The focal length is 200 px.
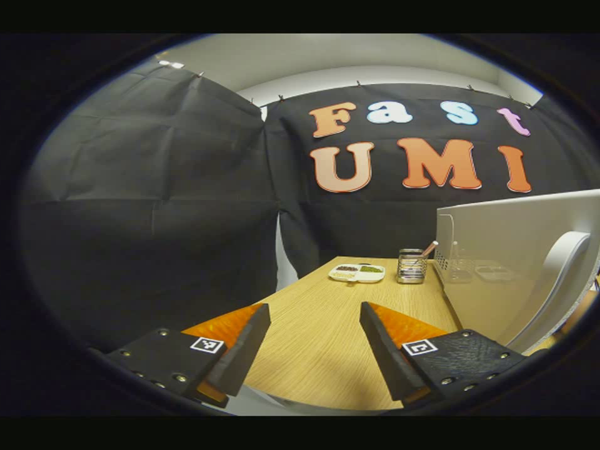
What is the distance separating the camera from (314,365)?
19.0 centimetres

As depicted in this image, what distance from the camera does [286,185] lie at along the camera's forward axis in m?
1.115

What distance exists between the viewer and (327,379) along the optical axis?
0.532ft

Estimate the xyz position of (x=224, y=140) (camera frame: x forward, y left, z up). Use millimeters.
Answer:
(889, 394, 492)

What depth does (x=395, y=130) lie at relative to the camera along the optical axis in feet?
2.671

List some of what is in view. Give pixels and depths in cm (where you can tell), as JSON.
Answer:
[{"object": "metal cup", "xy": [412, 266], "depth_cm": 47.0}, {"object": "microwave door", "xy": [511, 262]}, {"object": "wooden table", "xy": [322, 349], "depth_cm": 22.7}, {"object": "divided plate", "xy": [356, 272], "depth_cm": 58.0}]

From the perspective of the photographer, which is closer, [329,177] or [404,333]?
[404,333]

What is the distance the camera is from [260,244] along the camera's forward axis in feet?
3.264

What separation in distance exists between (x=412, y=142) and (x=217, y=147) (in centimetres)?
93.3

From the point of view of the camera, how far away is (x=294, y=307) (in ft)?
1.228

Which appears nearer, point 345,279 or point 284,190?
point 345,279

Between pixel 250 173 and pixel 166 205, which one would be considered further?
pixel 250 173

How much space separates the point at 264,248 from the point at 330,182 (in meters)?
0.511

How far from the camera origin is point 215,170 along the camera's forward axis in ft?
2.649

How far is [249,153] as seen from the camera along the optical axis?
1.037m

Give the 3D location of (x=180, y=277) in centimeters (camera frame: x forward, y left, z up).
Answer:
(61.0, 43.8, -21.1)

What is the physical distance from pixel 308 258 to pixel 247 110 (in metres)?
1.202

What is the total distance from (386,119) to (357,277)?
907 mm
